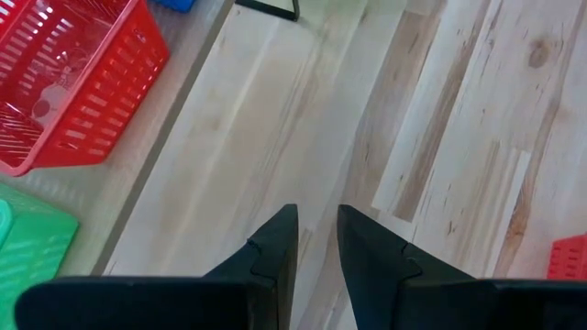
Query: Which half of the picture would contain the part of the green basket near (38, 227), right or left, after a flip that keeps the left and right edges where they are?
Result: left
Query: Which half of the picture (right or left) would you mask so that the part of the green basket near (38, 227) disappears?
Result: left
